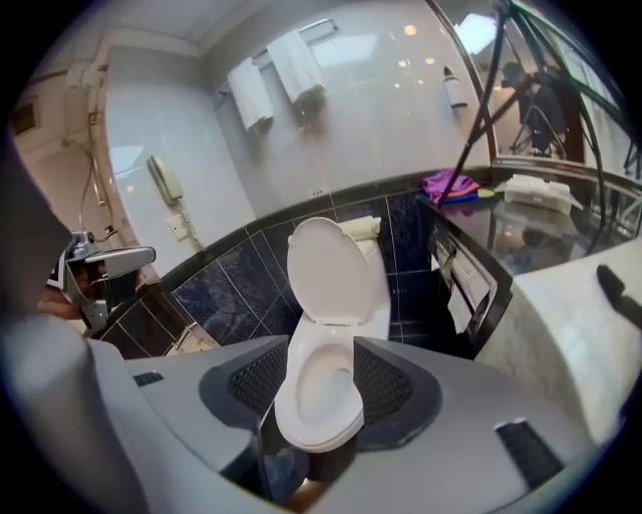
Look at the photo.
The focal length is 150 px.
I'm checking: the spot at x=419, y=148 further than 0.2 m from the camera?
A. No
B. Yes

B. Yes

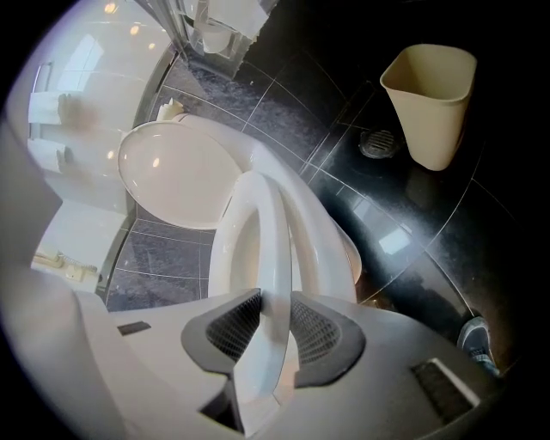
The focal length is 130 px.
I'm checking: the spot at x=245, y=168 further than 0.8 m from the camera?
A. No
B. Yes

A. No

